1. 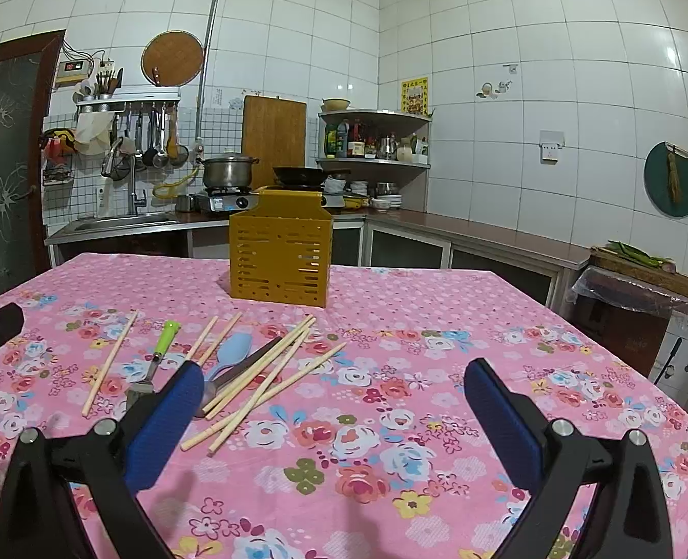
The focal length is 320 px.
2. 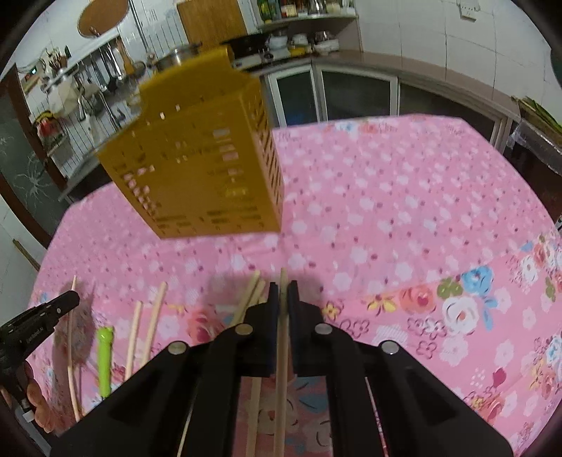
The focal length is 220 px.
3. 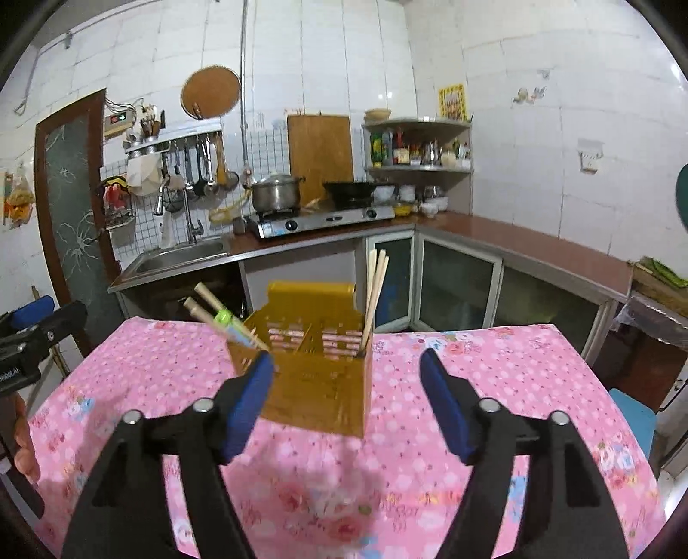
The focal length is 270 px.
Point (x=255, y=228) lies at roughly 1.20 meters from the camera.
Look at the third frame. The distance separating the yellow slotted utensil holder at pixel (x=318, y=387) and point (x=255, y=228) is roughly 1.09 meters.
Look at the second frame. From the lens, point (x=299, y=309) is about 0.10 meters away.
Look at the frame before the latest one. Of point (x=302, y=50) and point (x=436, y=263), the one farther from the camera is point (x=302, y=50).
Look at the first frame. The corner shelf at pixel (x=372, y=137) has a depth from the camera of 1.96 meters.
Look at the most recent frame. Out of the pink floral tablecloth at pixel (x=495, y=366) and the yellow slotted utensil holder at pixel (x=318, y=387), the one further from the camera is the pink floral tablecloth.
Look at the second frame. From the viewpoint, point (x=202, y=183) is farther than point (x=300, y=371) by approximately 0.10 meters.
